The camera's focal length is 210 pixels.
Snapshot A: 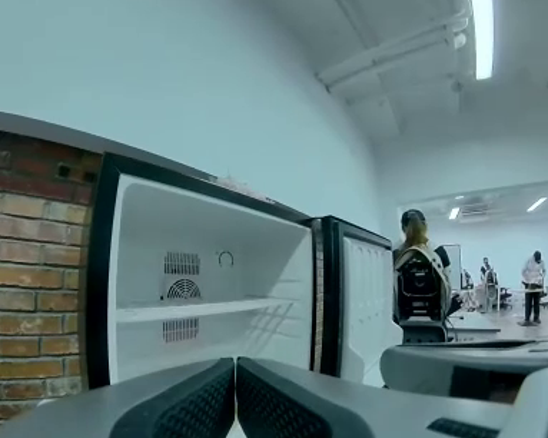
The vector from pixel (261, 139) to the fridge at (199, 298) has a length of 76 centimeters.
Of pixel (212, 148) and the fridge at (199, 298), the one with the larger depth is pixel (212, 148).
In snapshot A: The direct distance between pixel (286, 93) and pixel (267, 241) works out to 112 centimeters.
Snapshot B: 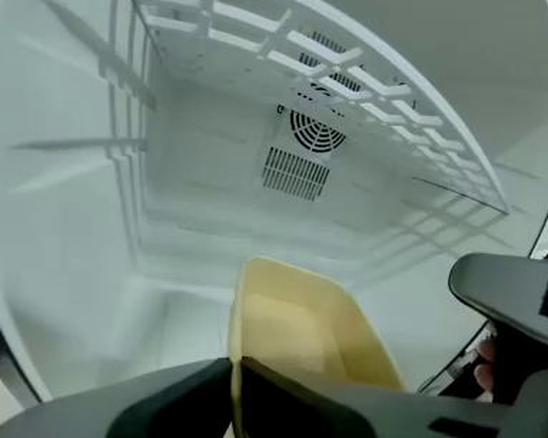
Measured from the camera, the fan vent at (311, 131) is 26 centimeters away.
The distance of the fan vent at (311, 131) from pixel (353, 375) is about 25 centimeters.
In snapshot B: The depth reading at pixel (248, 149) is 25 centimeters.
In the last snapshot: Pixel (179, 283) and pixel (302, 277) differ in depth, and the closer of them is pixel (302, 277).
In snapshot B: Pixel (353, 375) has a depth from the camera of 14 centimeters.
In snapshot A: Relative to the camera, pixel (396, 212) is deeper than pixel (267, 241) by 234 centimeters.
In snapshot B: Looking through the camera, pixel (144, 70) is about 12 centimeters away.
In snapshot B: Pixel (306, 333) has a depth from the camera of 17 centimeters.
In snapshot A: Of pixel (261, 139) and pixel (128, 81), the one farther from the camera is pixel (261, 139).
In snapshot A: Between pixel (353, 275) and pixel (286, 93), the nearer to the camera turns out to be pixel (353, 275).
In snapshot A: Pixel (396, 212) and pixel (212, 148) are 285 centimeters apart.
